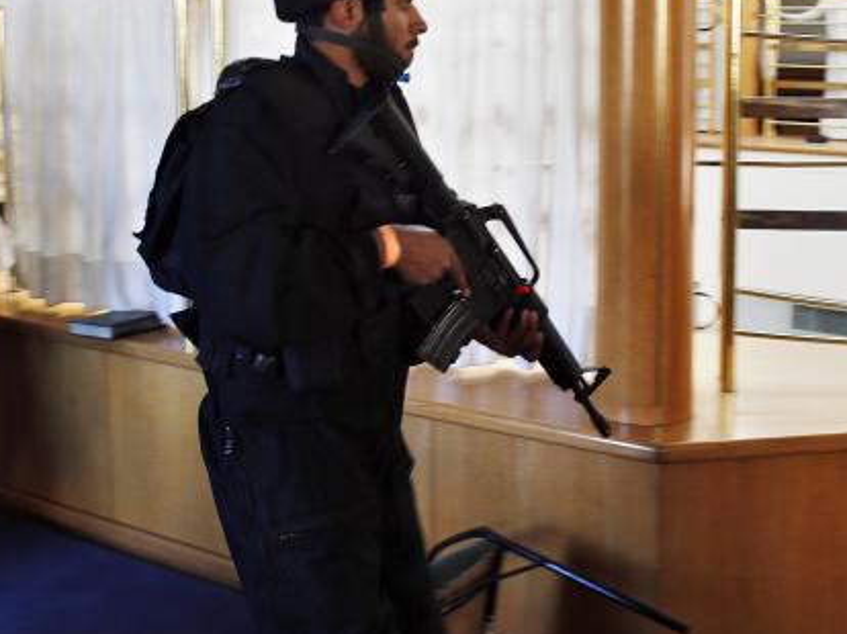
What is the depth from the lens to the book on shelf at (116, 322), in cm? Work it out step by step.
Opposite edges: (68, 324), (164, 324)
Actual span across the view ≈ 30.6 cm
Span in the image = 164 - 68 = 96 px
Focal length ≈ 1270 px
Distance = focal length · actual span / span in the image = 1270 · 30.6 / 96 = 404.8 cm
